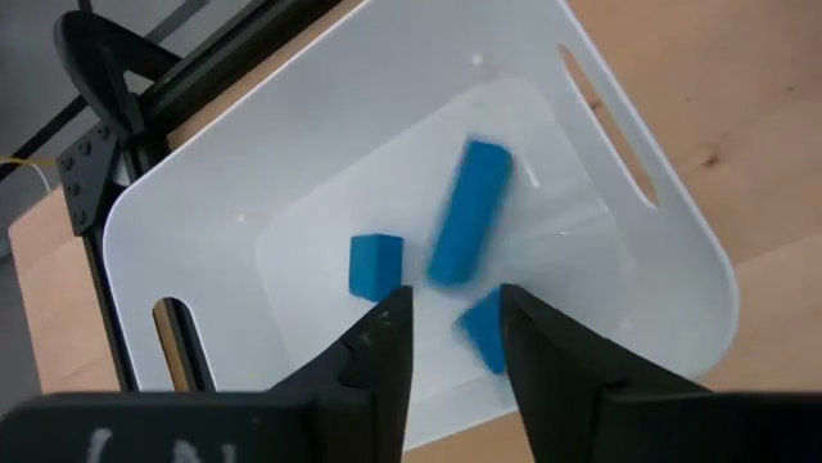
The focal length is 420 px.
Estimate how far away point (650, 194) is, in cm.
17.2
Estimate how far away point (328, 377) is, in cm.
6.0
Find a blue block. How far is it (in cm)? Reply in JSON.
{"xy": [375, 263], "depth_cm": 19.9}
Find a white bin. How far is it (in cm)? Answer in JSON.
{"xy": [321, 165], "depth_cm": 21.1}
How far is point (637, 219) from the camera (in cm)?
17.3
